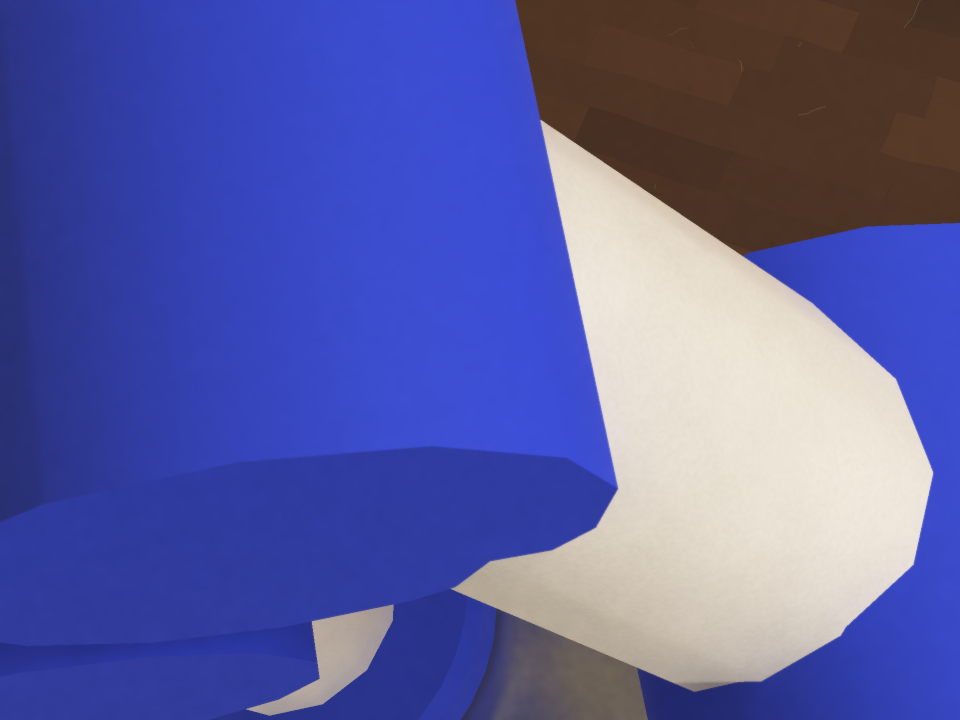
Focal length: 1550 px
As seen in the photo, which lies farther from the camera: the spot at pixel [906, 478] or the spot at pixel [46, 610]? the spot at pixel [906, 478]
Nearer to camera: the spot at pixel [393, 661], or the spot at pixel [839, 446]? the spot at pixel [839, 446]
Give the depth of the spot at pixel [788, 286] relative to the camera. around 25.9 centimetres
What is the true 3D distance from the spot at pixel [5, 348] to the spot at pixel [682, 259]? around 9.9 centimetres
Next, the distance between the spot at pixel [906, 478] and the spot at pixel [839, 446]. around 1.7 centimetres
